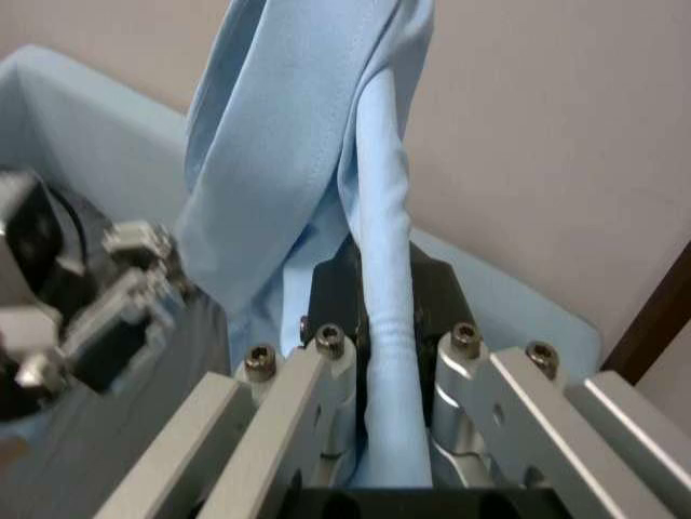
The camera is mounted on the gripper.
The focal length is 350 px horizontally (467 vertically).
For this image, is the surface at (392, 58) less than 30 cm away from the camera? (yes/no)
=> Yes
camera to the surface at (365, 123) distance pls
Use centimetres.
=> 13.1 cm
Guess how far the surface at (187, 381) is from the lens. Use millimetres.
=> 772 mm
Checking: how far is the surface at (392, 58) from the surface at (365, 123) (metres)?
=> 0.025 m
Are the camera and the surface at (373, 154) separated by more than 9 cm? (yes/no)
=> Yes
